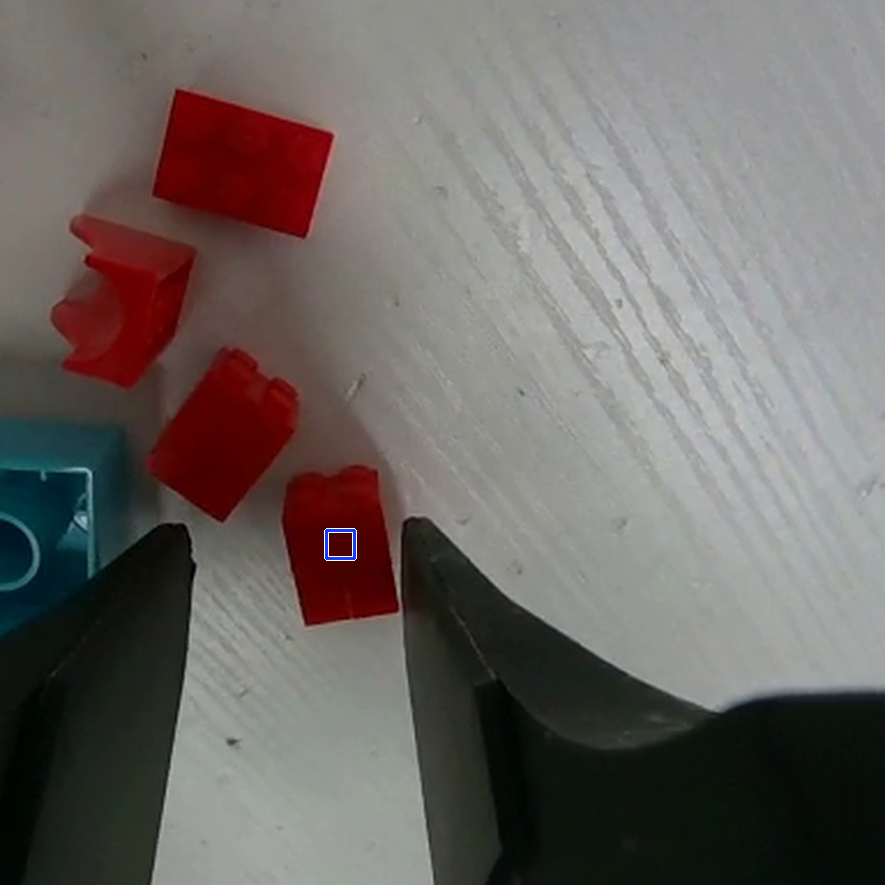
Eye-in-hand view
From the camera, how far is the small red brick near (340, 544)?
Roughly 5.7 inches.
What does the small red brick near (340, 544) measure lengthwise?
Roughly 0.9 inches.
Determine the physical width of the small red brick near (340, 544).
Roughly 0.6 inches.
